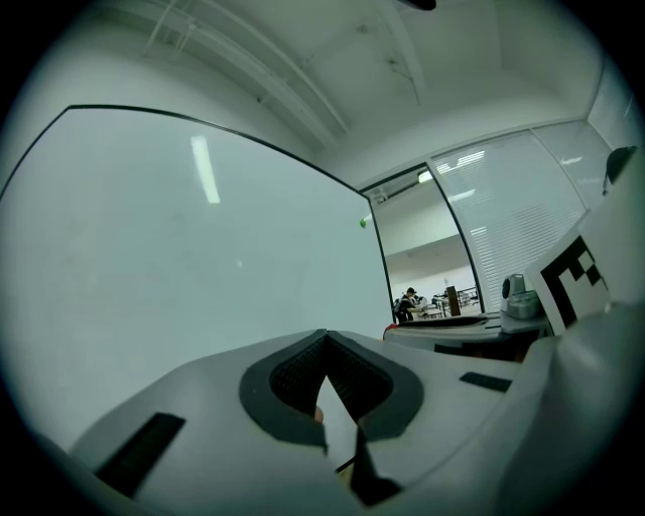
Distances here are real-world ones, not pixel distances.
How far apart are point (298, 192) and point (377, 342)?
1.268 ft

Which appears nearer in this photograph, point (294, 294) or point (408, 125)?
point (294, 294)

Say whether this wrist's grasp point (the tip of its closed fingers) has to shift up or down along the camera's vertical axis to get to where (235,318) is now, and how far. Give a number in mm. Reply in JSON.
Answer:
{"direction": "down", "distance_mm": 45}

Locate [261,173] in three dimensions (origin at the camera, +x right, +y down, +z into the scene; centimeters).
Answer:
(-15.1, -20.1, 32.5)

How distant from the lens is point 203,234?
0.705ft

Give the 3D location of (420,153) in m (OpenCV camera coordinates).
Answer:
(0.917, -0.986, 1.140)

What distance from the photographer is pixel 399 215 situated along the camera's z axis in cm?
317.0

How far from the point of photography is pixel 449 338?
82 millimetres

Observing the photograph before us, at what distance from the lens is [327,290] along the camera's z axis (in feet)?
1.133

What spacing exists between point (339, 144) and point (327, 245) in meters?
2.019

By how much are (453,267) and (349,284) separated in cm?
387.9

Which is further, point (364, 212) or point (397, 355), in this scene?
point (364, 212)

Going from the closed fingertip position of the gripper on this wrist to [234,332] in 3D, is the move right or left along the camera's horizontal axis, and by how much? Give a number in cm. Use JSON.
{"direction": "left", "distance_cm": 14.9}

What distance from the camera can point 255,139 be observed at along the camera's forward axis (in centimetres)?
34.0

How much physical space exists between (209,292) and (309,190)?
35.3 centimetres

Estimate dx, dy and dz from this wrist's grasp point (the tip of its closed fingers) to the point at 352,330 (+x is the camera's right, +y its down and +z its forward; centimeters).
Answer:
(6.2, 13.0, 24.6)

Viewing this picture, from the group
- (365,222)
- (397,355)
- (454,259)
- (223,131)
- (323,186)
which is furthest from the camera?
(454,259)

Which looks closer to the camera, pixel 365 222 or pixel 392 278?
pixel 365 222

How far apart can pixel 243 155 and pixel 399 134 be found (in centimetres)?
177.5

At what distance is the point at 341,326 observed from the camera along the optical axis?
0.338 metres

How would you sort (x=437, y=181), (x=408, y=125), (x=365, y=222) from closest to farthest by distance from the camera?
1. (x=365, y=222)
2. (x=437, y=181)
3. (x=408, y=125)

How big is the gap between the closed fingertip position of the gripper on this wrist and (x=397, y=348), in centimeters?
4.9

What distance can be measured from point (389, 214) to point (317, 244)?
344.4 cm

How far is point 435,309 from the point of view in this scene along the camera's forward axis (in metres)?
3.101

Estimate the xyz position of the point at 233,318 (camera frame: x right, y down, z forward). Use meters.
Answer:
(-0.144, 0.098, 0.210)

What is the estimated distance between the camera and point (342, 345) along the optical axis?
3.33 inches

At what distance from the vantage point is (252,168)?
31.2cm
